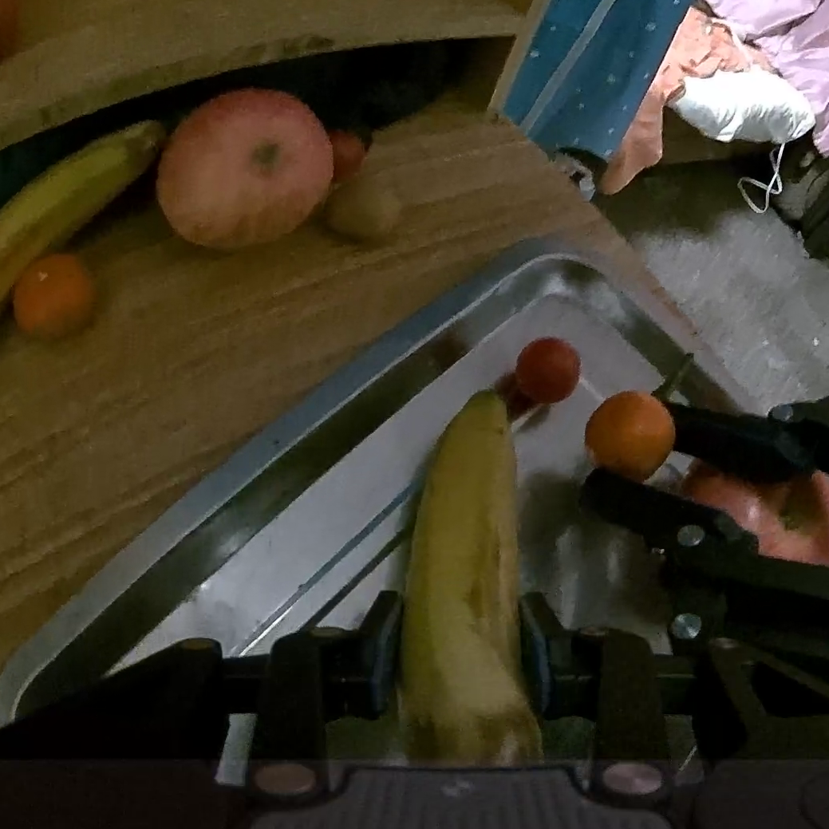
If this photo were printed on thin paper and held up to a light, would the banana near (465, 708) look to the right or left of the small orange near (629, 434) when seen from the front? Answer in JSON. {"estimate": "left"}
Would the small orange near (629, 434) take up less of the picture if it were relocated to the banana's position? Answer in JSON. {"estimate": "no"}
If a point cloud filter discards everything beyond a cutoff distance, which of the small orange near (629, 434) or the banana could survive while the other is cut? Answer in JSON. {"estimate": "the banana"}
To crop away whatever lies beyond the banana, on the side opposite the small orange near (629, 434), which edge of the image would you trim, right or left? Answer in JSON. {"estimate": "left"}
